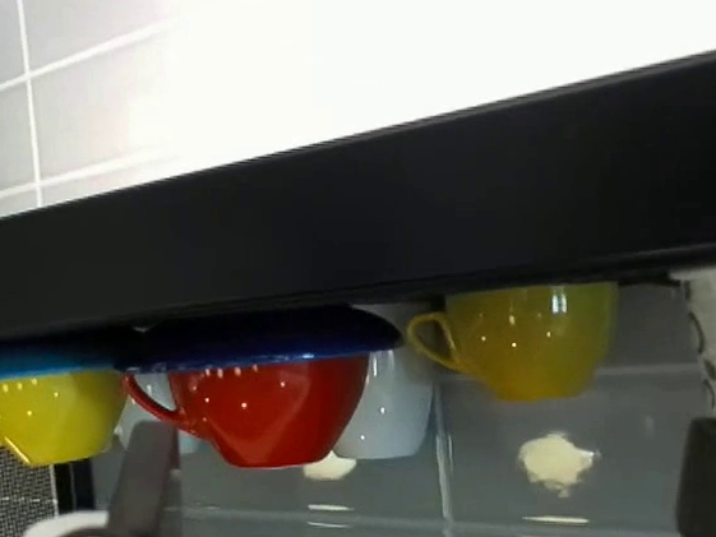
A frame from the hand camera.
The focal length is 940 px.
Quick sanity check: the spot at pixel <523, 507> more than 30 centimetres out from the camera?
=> yes
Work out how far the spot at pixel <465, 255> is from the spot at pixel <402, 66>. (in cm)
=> It's about 38.6 centimetres.
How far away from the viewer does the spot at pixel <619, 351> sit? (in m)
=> It's roughly 0.585 metres from the lens.
